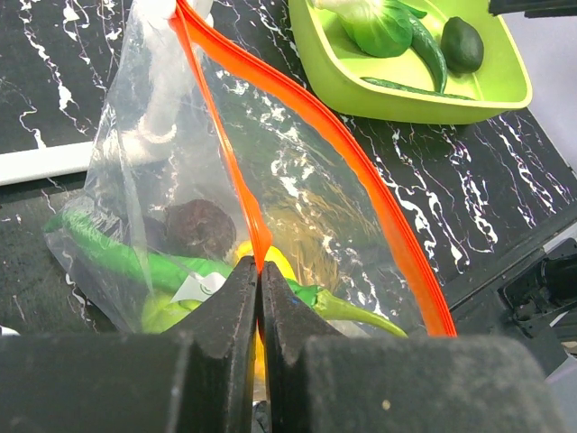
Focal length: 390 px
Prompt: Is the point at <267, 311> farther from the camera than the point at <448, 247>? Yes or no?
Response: no

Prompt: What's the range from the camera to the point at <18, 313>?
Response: ~0.293 m

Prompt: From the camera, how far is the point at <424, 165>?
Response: ~0.550 m

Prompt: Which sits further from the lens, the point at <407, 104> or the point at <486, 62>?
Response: the point at <486, 62>

